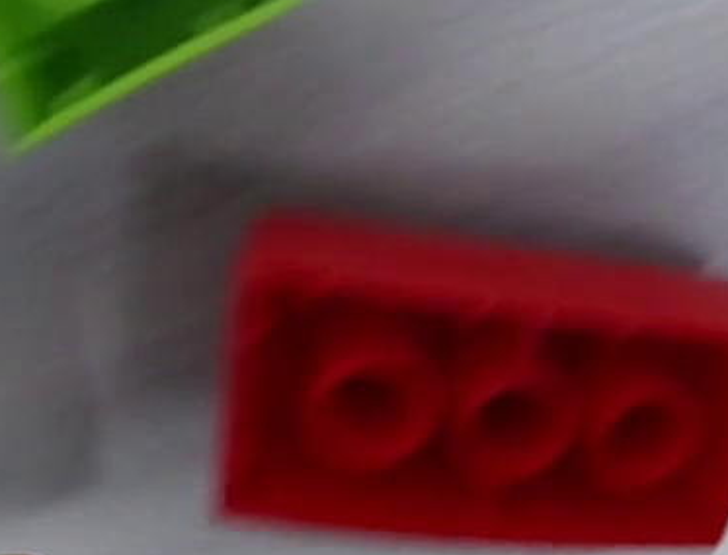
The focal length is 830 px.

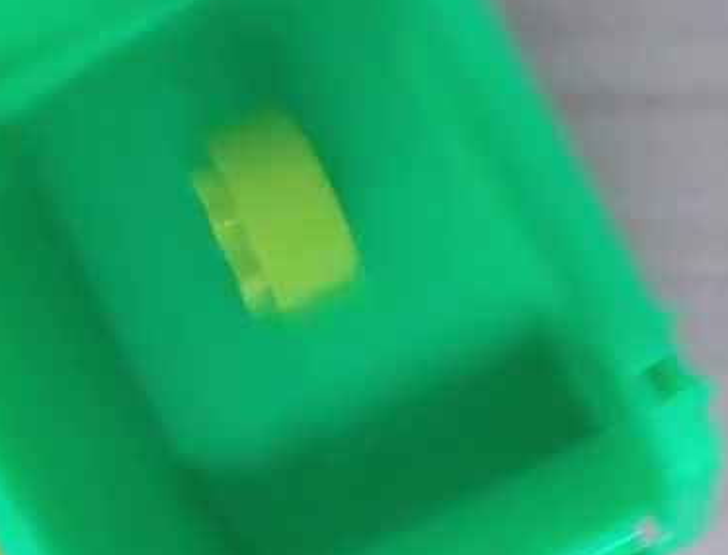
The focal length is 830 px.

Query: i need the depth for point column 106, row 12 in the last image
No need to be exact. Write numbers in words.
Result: seventeen centimetres
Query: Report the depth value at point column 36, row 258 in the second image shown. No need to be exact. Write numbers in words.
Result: eighteen centimetres
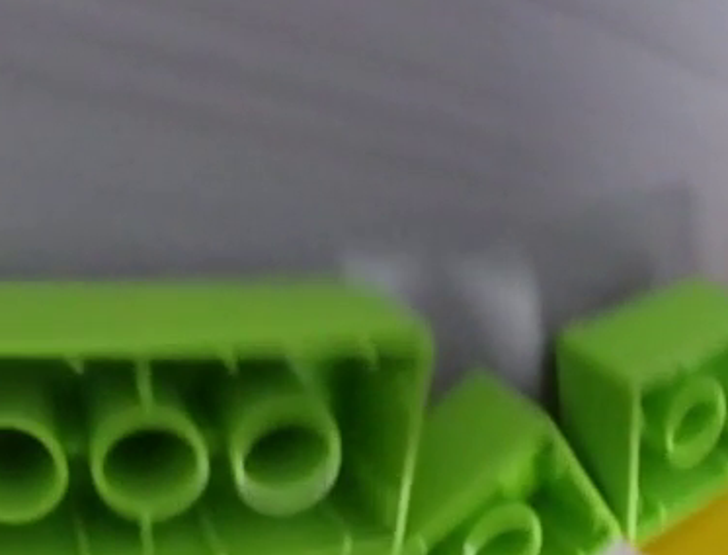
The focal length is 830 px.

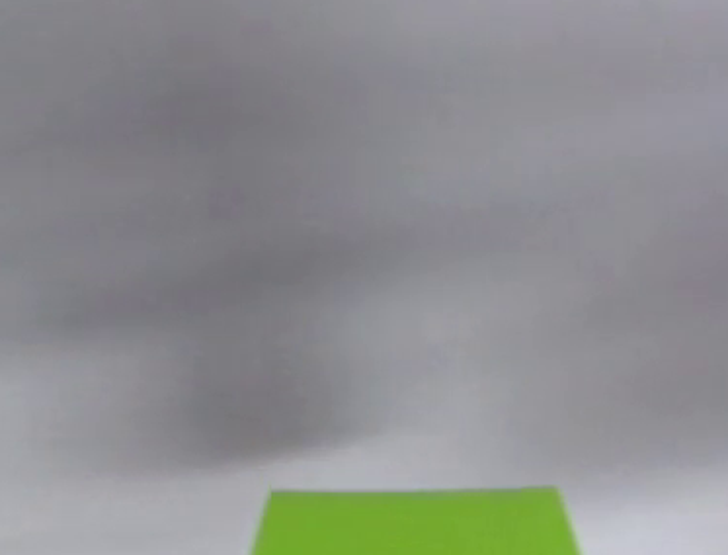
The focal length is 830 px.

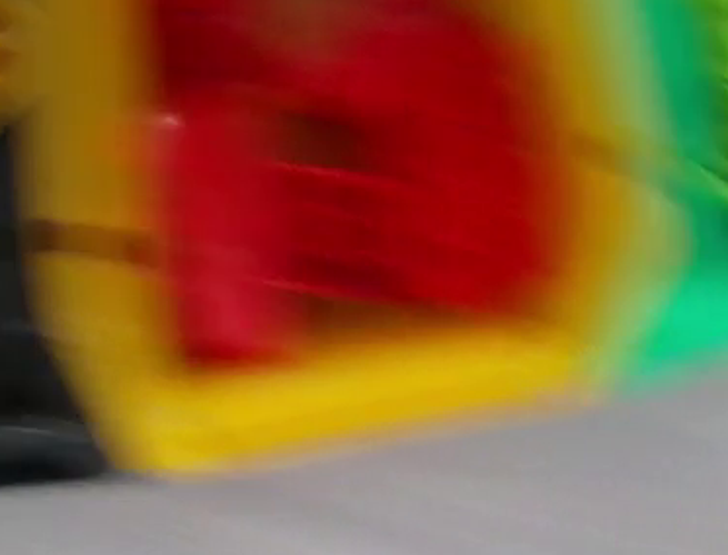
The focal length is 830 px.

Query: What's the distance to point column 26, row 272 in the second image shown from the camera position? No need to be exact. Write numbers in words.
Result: seventeen centimetres
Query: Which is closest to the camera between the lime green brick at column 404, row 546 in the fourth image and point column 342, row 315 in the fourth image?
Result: the lime green brick at column 404, row 546 in the fourth image
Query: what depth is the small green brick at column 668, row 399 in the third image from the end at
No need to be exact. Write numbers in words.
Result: twelve centimetres
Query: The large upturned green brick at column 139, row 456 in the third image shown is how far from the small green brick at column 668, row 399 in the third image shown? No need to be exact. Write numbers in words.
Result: eight centimetres
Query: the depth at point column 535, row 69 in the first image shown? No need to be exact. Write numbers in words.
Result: nine centimetres
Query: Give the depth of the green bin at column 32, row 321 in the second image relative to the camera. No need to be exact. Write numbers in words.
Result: seventeen centimetres
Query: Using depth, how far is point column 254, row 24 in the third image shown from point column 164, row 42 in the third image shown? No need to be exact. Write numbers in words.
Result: one centimetre
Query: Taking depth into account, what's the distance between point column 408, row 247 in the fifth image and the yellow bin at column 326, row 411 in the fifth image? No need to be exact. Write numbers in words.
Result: five centimetres
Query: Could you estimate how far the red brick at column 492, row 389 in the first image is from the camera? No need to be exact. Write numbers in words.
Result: nine centimetres
